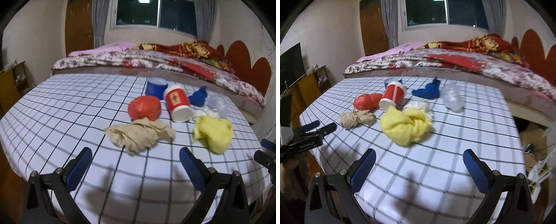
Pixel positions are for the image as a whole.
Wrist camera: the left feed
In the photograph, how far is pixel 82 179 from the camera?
132 mm

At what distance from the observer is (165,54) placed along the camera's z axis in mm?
830

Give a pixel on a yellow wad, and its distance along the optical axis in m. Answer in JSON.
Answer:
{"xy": [213, 133], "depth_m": 0.158}

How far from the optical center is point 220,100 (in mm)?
262

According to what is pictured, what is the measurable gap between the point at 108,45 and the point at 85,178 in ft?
5.120

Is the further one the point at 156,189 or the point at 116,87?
the point at 116,87

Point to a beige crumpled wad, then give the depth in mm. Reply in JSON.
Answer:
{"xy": [138, 134], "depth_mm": 171}

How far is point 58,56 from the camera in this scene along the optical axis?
1.698 meters

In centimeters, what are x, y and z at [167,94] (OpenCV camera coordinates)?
(8.6, -6.1, 26.3)

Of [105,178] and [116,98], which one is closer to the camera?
[105,178]

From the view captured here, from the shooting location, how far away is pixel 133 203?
11.2cm

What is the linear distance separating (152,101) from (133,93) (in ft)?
0.495

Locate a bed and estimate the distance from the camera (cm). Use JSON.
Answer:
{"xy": [155, 58], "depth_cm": 49.8}

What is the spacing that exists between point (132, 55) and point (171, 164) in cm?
55.6

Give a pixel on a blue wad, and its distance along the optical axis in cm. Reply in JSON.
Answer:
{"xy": [198, 97], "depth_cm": 30.2}

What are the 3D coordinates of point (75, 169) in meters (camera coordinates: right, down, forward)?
(-0.049, 0.043, 0.068)

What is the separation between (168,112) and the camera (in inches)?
11.13

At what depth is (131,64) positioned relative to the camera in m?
0.512

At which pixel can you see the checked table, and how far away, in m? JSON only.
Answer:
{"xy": [69, 121], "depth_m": 0.231}

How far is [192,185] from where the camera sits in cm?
12.9

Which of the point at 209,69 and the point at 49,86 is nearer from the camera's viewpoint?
the point at 49,86

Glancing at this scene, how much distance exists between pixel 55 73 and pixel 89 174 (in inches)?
32.46

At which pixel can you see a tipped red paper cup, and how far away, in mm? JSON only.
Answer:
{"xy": [177, 105], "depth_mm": 225}
